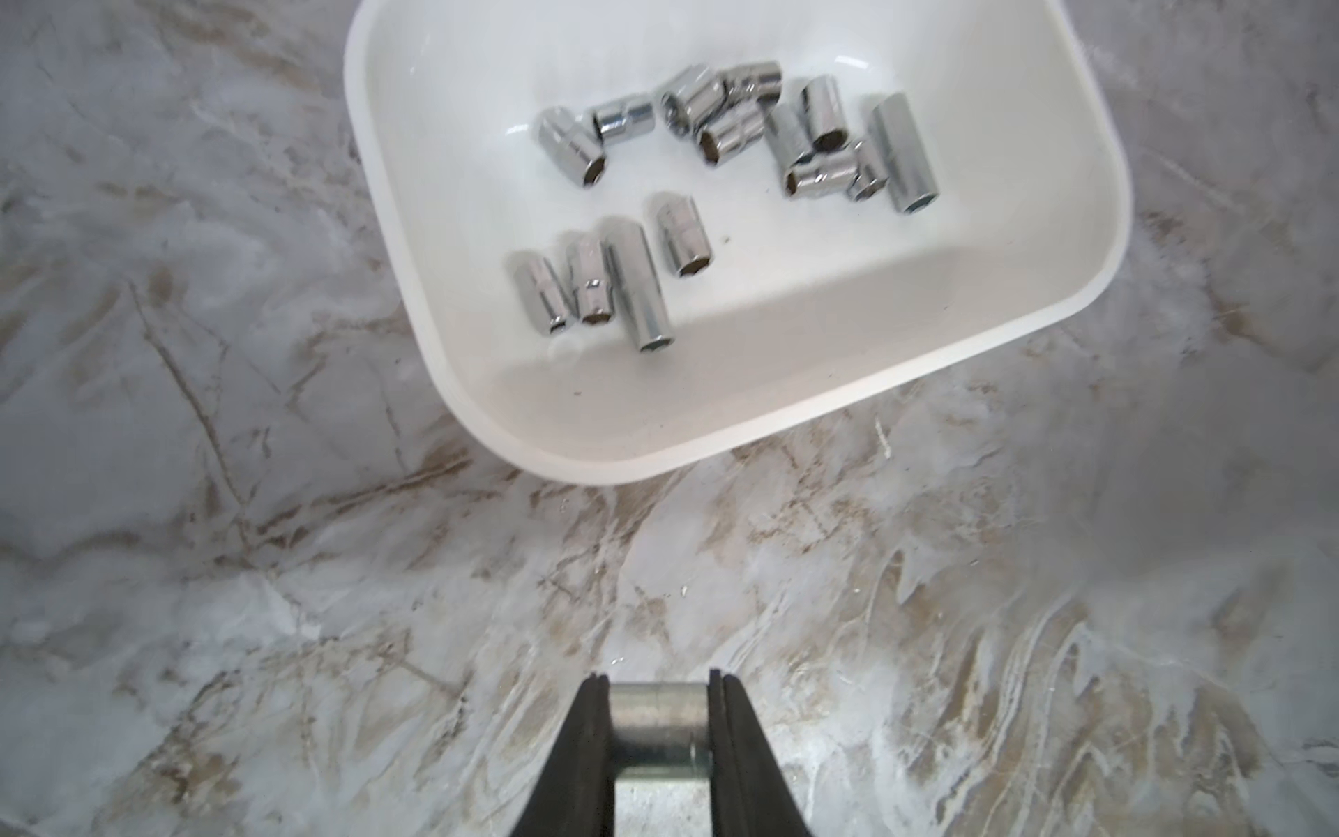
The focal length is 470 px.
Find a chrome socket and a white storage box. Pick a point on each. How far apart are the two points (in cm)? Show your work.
Chrome socket: pixel (655, 724), depth ≈ 8.1 cm
White storage box: pixel (1086, 217), depth ≈ 16.5 cm
Difference in the image plane ≈ 19.2 cm
Depth difference = 16.5 - 8.1 = 8.4 cm
Distance = √(difference in the image plane² + depth difference²) = √(19.2² + 8.4²) = 21.0 cm
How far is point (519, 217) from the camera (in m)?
0.195
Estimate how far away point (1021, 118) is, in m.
0.179
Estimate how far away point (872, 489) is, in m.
0.206
